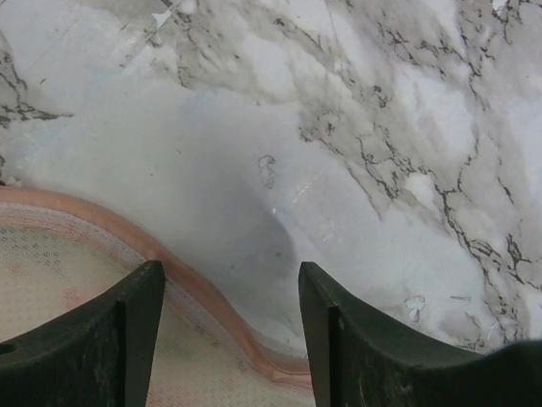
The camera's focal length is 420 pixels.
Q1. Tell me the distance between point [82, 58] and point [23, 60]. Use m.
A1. 0.018

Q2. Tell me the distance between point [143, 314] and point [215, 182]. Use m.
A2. 0.054

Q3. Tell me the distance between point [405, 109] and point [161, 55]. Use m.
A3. 0.089

